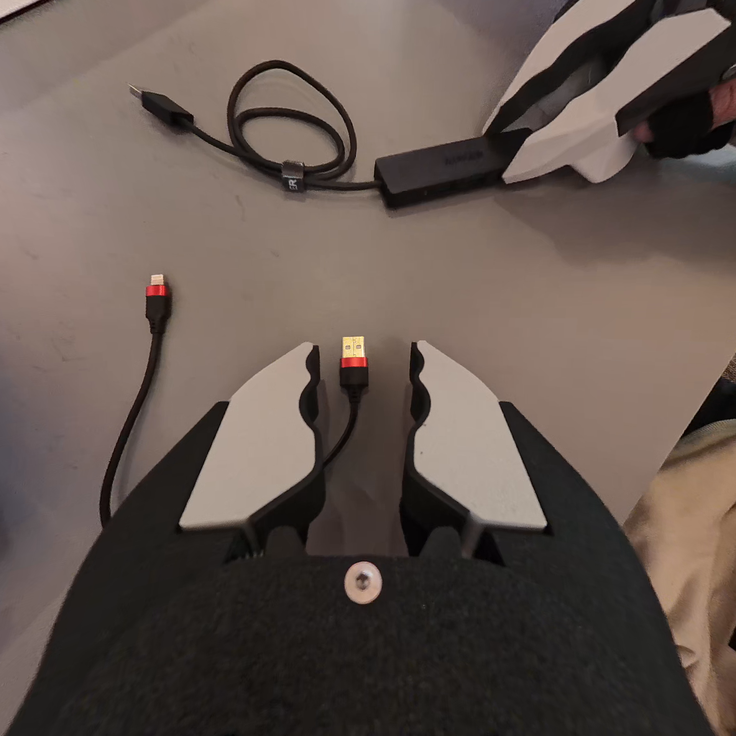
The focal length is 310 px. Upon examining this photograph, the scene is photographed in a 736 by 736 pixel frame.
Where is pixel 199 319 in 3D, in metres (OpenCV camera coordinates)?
(-0.092, -0.027, 0.169)

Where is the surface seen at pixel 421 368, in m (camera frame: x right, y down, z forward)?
(0.019, 0.000, 0.109)

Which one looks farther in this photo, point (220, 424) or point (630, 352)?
point (630, 352)

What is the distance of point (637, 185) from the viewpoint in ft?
0.695

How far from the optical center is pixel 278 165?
18.3cm

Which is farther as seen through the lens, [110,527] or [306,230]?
[306,230]

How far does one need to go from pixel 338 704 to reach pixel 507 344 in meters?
0.173

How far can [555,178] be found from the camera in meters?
0.208

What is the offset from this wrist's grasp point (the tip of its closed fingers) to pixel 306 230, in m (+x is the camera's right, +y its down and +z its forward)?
(-0.036, -0.073, 0.043)

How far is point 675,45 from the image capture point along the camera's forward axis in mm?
133

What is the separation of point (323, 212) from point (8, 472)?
20.7 cm

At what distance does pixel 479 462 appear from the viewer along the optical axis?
0.242 ft

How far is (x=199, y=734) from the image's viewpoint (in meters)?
0.036

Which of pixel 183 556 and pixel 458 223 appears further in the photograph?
pixel 458 223

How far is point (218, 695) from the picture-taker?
38mm

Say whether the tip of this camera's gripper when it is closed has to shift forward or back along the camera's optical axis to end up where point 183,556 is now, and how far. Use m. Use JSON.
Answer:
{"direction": "back", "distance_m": 0.087}

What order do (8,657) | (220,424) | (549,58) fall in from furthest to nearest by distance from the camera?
1. (549,58)
2. (8,657)
3. (220,424)

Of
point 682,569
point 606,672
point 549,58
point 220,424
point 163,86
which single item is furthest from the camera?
point 682,569

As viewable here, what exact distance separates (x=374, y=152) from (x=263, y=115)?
7.6cm

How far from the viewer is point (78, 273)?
6.66 inches

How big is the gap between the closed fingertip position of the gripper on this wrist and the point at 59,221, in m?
0.192

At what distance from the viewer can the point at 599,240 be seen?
199 mm

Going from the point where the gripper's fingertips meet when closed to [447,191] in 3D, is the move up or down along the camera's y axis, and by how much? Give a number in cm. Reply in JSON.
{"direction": "up", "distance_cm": 10.2}

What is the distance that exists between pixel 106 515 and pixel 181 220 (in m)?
0.159

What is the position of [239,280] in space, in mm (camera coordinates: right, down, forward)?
(-73, -50, 176)

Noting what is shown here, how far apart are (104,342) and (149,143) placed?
0.426ft

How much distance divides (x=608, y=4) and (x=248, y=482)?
0.265 meters
